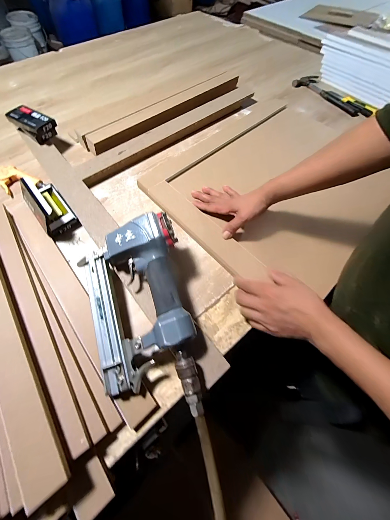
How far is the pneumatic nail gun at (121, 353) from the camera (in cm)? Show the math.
Opposite edges: (151, 212), (194, 417)
Physical size: about 30.9 cm
Apparent size = sqrt((194 - 151)^2 + (417 - 212)^2) = 209 px
Focal length: about 230 px
Distance from the camera = focal length * physical size / apparent size = 230 * 30.9 / 209 = 34.0 cm
